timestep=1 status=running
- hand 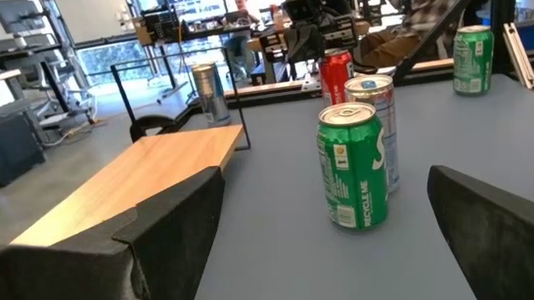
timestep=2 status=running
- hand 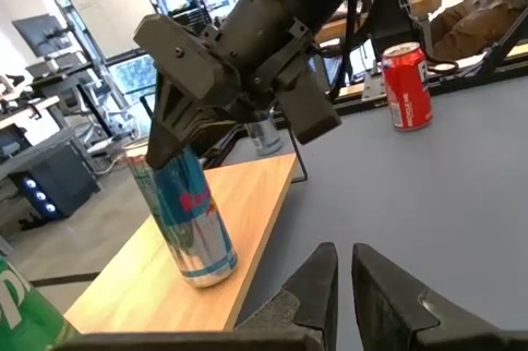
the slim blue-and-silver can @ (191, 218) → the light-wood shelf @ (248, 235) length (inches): 4
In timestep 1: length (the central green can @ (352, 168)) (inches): 5
